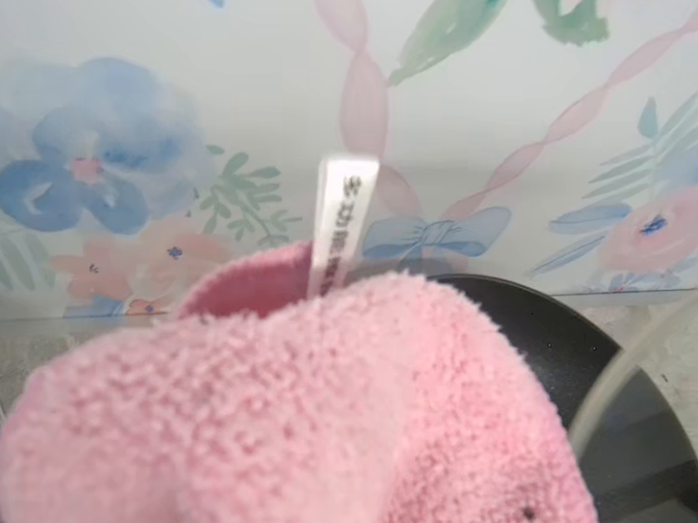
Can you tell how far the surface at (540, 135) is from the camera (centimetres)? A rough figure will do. approximately 49 centimetres
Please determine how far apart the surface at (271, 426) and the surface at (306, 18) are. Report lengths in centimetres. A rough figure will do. approximately 33 centimetres
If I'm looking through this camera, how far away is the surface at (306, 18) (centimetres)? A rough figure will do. approximately 36 centimetres
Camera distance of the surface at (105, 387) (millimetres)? approximately 65 millimetres
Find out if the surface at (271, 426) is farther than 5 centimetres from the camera yep
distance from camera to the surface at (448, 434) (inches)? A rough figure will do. approximately 4 inches
